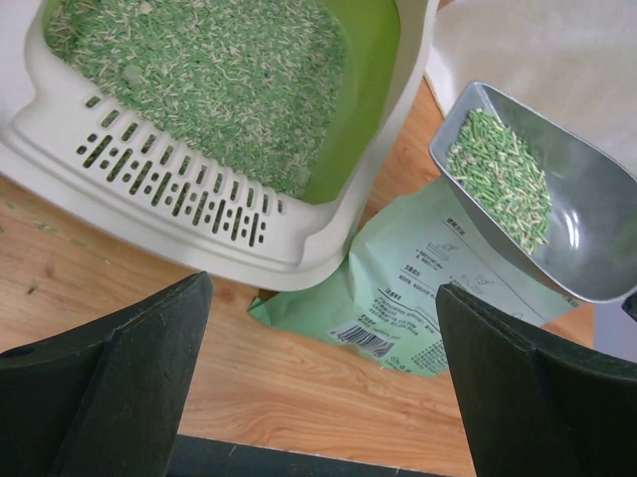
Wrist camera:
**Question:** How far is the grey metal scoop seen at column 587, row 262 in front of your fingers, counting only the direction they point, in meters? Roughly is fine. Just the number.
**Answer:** 0.05

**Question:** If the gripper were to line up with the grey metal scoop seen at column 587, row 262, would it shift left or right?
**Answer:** right

